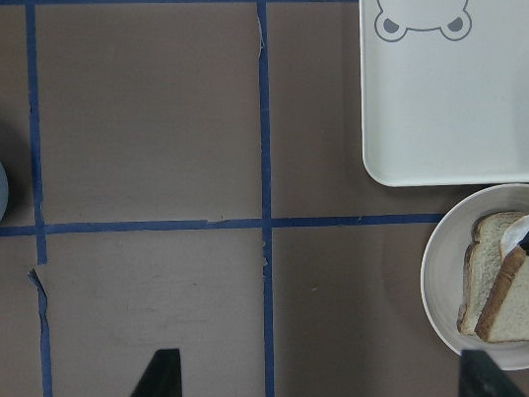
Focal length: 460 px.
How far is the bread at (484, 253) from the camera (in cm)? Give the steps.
Actual size ≈ 12.4 cm
Opposite edges: (458, 317), (501, 212)
Size in pixels = √((501 - 458)² + (317 - 212)²) = 113 px
Depth = focal length × actual size / size in pixels = 460 × 12.4 / 113 = 50.5 cm
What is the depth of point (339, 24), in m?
0.488
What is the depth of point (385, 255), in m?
0.502
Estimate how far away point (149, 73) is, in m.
0.482
